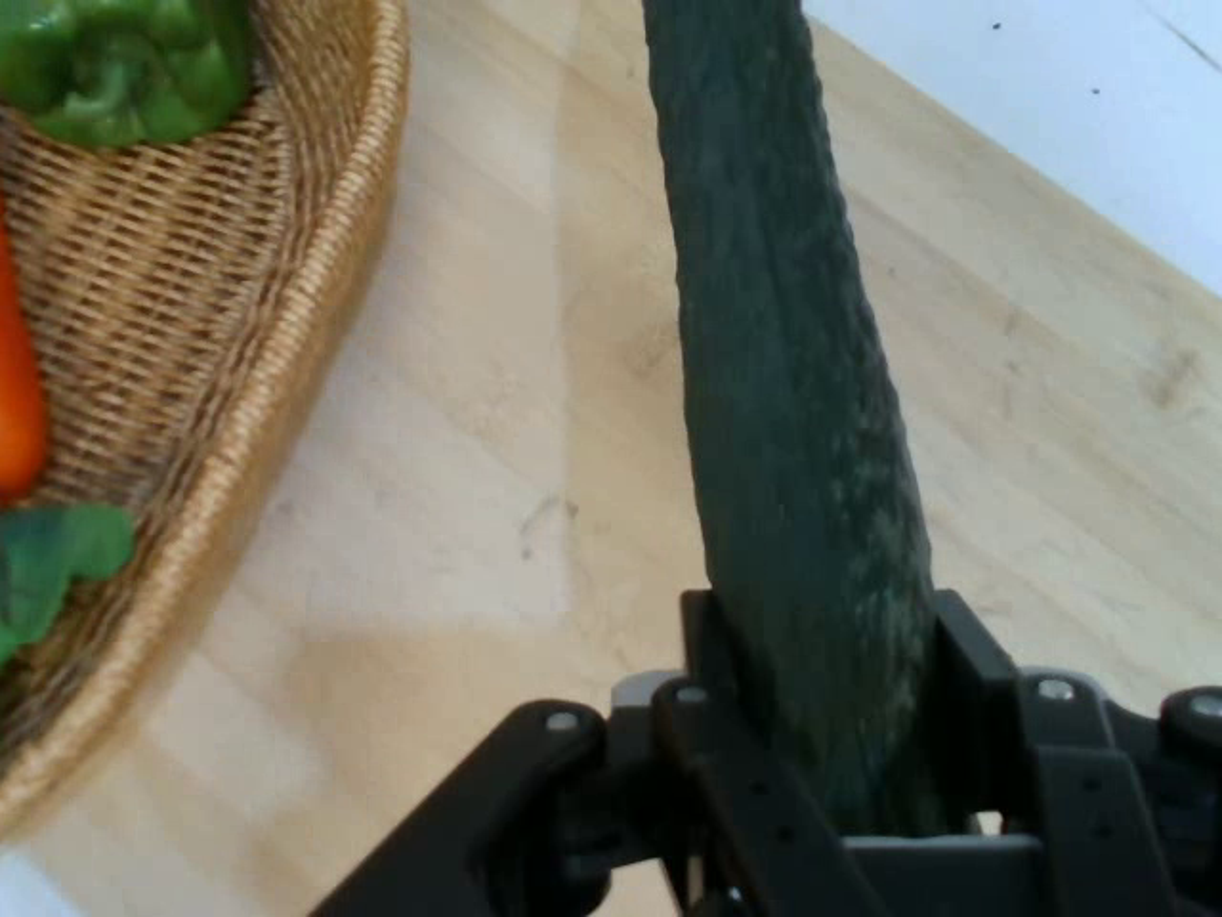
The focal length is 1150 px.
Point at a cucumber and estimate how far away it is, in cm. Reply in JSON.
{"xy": [793, 402], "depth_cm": 16.3}
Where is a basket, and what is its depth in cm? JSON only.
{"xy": [287, 342], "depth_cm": 27.7}
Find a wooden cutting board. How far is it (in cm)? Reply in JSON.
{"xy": [480, 480], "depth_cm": 34.9}
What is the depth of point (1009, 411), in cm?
35.1
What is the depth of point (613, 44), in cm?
39.5
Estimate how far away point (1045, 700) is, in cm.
13.4
